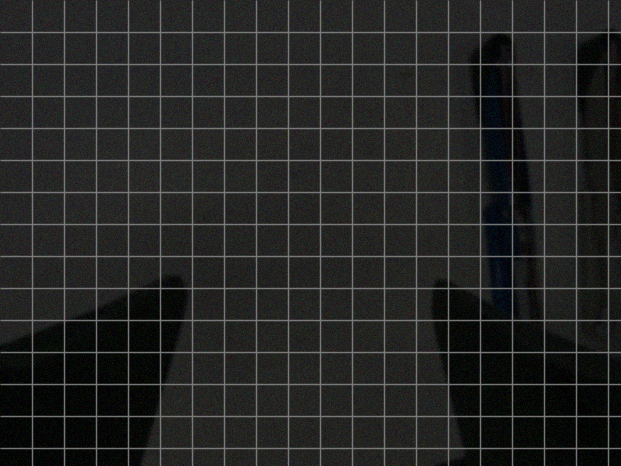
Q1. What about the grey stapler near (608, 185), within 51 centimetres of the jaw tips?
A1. yes

